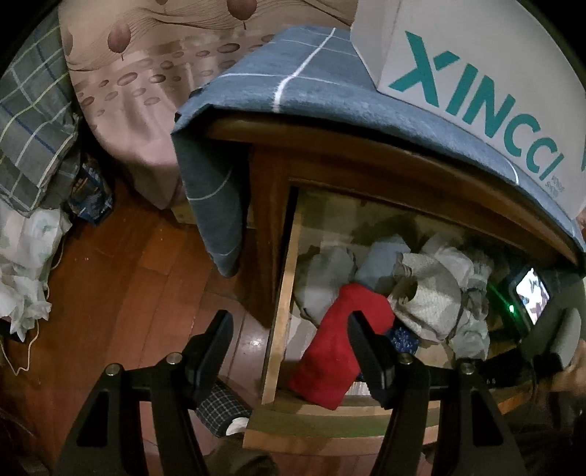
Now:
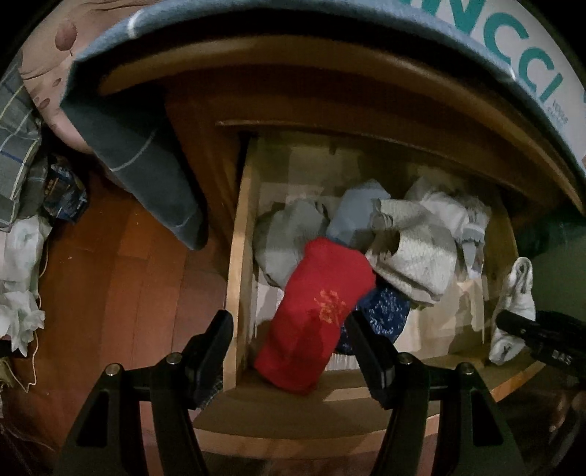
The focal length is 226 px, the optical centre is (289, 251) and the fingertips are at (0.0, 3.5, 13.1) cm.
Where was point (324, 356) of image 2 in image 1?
[348, 380]
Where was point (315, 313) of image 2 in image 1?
[344, 345]
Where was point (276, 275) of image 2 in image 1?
[311, 310]
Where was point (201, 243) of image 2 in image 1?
[234, 272]
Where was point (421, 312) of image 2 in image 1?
[427, 350]
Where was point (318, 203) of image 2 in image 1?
[349, 250]
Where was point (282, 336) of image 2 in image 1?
[317, 361]
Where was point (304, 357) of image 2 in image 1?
[332, 380]
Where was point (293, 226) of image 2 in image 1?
[330, 270]
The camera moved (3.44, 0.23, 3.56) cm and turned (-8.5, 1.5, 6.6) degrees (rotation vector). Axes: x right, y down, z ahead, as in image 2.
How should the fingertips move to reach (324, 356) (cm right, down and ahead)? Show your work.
In image 1: (348, 380)
Lens distortion: too large to triangulate
Depth by eye ≈ 14.9 cm
Right of the camera ≈ 2.5 cm
Down from the camera ≈ 7.6 cm
From the fingertips = (right, down, depth) − fingertips = (2.5, 7.6, 14.9) − (0.0, 3.5, 13.1) = (2.5, 4.1, 1.8) cm
Between the fingers? no
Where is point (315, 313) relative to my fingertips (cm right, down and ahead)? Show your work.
In image 1: (344, 345)
Lens distortion: too large to triangulate
Depth by eye ≈ 15.6 cm
Right of the camera = (x − centre x) × depth / focal length = (315 − 289) × 15.6 / 226 = 1.8 cm
Down from the camera = (y − centre y) × depth / focal length = (313 − 251) × 15.6 / 226 = 4.3 cm
From the fingertips = (right, down, depth) − fingertips = (1.8, 4.3, 15.6) − (0.0, 3.5, 13.1) = (1.8, 0.8, 2.5) cm
Between the fingers? no
